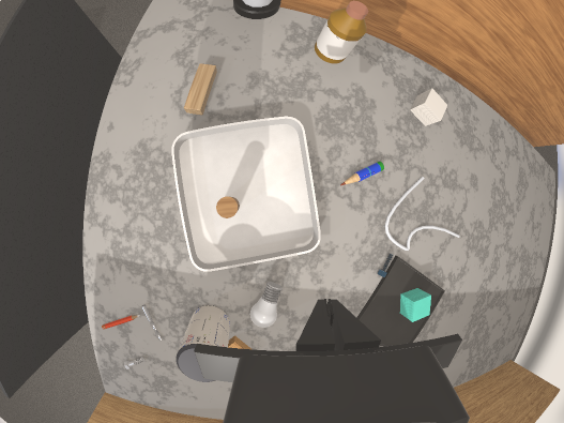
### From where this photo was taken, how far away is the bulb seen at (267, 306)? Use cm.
33.9 cm

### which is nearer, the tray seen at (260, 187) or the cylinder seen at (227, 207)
the cylinder

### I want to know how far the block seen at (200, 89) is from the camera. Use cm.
31.9 cm

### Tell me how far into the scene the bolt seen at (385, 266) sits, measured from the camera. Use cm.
39.3 cm

